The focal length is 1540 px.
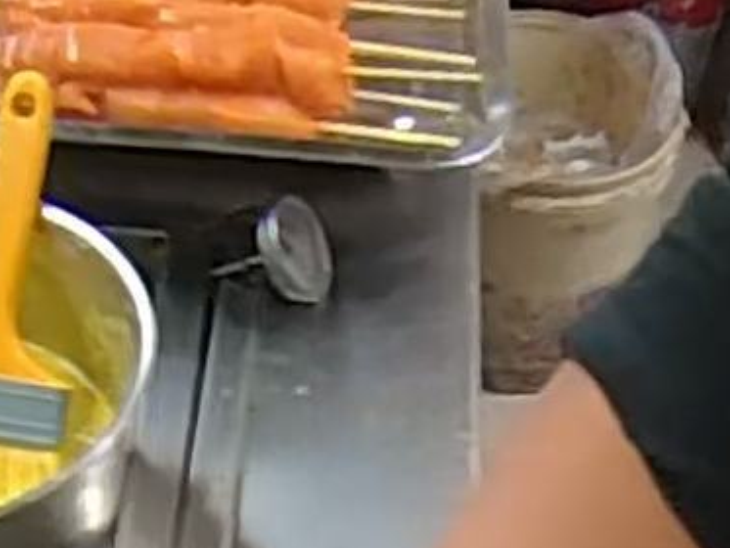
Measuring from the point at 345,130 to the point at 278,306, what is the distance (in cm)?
9.5

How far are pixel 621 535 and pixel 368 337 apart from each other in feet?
1.45

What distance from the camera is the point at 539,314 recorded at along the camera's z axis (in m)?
1.98

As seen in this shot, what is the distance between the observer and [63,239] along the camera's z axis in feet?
2.27

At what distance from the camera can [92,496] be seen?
2.223 feet

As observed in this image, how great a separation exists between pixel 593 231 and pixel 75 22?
1.17m

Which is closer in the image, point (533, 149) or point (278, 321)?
point (278, 321)

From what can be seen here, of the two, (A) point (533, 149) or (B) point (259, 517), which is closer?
(B) point (259, 517)

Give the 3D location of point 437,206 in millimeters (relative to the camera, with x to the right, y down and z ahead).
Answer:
(42, -39, 883)

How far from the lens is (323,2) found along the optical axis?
2.712 feet

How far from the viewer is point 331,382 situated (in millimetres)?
792

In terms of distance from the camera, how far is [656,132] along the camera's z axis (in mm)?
1940

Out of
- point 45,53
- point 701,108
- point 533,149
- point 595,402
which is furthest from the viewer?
point 701,108

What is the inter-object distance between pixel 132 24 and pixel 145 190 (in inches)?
4.03

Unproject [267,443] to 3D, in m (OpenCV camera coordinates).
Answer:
(-0.050, 0.087, 0.792)

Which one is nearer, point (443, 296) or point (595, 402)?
point (595, 402)

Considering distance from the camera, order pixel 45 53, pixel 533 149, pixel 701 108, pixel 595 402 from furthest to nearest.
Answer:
1. pixel 701 108
2. pixel 533 149
3. pixel 45 53
4. pixel 595 402

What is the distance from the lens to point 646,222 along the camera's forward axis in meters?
1.87

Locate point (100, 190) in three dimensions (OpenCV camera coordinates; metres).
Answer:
(-0.145, -0.046, 0.843)

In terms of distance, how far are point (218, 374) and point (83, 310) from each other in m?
0.10

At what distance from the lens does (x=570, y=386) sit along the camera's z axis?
36.7 centimetres

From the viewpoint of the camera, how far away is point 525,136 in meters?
2.07

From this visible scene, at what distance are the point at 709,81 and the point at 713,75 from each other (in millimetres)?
11
